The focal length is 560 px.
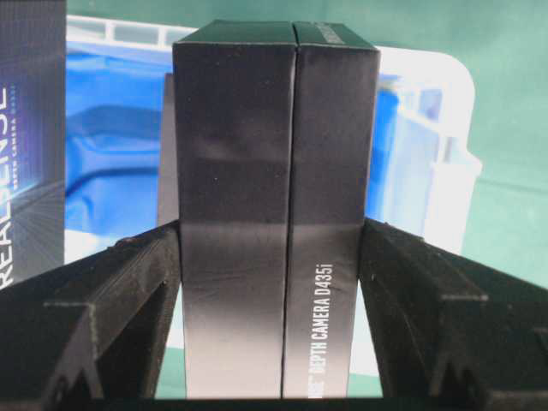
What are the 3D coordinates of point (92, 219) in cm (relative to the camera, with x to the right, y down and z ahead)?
(-15.0, 0.6, 46.9)

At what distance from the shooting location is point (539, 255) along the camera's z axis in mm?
473

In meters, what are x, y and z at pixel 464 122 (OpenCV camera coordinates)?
(0.106, -0.050, 0.305)

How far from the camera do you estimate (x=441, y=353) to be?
0.304 ft

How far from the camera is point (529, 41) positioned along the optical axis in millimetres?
437

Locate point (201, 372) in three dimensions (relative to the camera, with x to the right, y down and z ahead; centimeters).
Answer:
(-1.9, 4.4, 15.5)

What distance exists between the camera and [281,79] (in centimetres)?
12.5

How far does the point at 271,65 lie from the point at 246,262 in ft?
0.17

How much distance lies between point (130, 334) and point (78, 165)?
36.3cm

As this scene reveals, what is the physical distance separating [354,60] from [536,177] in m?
0.39

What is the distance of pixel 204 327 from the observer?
5.89 inches

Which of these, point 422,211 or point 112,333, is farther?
point 422,211

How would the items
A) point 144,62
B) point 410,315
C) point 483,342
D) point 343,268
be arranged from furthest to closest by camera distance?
point 144,62 > point 343,268 > point 410,315 > point 483,342

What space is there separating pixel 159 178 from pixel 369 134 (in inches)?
10.39

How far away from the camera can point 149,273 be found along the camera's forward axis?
0.390ft

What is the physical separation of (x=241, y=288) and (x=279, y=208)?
25 mm

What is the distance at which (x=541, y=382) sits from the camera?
7.8 centimetres

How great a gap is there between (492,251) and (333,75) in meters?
0.40

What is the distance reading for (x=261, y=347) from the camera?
0.15 m

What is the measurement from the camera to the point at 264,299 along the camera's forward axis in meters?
0.15

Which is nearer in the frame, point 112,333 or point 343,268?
point 112,333

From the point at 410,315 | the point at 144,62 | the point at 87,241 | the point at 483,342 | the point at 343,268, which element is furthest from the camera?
the point at 87,241
